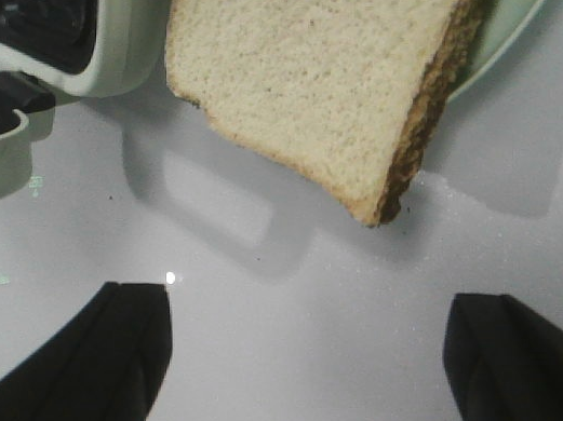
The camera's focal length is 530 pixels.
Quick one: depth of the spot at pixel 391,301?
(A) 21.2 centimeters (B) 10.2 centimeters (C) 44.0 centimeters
(A)
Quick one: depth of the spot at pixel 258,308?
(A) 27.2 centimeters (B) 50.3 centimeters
(A)
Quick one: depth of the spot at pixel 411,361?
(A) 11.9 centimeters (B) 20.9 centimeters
(B)
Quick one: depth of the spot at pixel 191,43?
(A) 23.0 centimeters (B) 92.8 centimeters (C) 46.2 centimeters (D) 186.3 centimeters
(A)
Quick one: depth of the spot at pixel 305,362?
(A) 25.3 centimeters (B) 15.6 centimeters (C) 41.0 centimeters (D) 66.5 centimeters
(A)
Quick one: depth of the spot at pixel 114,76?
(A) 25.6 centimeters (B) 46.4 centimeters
(A)
